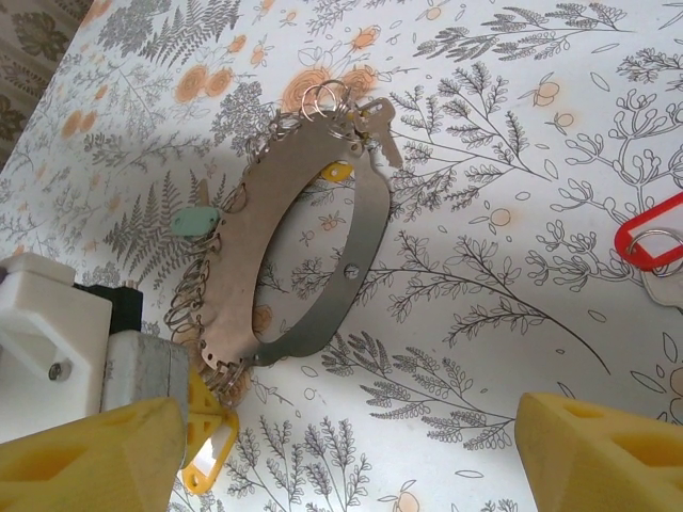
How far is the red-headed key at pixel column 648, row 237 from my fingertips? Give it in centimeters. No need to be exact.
14 cm
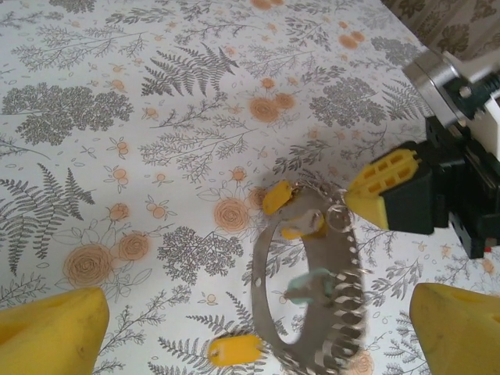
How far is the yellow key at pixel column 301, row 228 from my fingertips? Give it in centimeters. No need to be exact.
18 cm
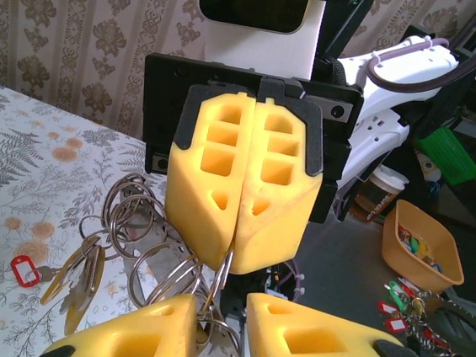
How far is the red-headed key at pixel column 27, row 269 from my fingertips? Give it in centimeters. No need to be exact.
40 cm
